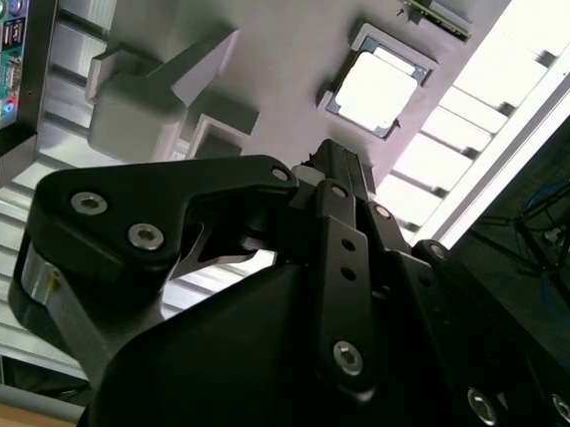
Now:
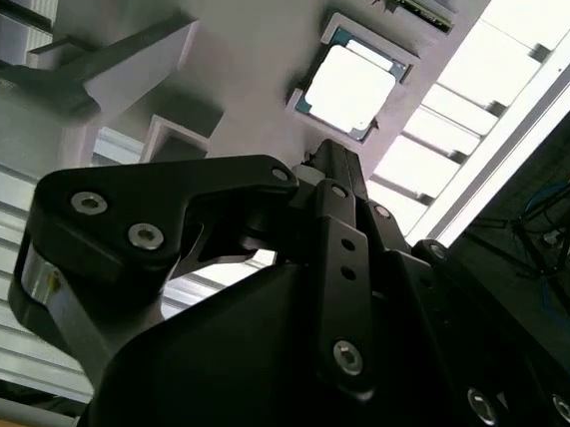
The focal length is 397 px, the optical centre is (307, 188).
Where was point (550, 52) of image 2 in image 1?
[556, 58]
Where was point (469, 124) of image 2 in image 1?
[481, 123]
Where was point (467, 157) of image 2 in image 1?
[479, 153]
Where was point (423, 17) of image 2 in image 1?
[444, 27]
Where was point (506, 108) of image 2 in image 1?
[515, 108]
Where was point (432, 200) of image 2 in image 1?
[446, 193]
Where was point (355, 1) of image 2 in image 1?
[382, 13]
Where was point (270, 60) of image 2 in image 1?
[303, 65]
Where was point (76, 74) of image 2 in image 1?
[164, 79]
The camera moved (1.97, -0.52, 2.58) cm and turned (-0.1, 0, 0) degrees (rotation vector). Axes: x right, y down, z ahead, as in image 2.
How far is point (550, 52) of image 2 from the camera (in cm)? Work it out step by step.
Same point in image 1: (556, 58)
Lens distortion: small
Without the rotation = (556, 58) rotated by (0.1, 0, 0) degrees = (556, 57)
Disparity in x = 556 - 550 = 6 px, too small to triangulate
Estimated depth ≈ 23.6 cm
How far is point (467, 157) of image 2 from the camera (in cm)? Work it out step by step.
Same point in image 1: (479, 153)
Lens distortion: small
Without the rotation = (479, 153) rotated by (0.1, 0, 0) degrees = (479, 152)
Disparity in x = 479 - 467 = 12 px
Pixels from centre = 479 - 307 = 172 px
Depth = (focal length · move right - pixels from centre · move ahead) / disparity = (397 · 1.97 - 172 · 2.58) / 12 = (782.09 - 443.76) / 12 = 338.33 / 12 = 28.2 cm
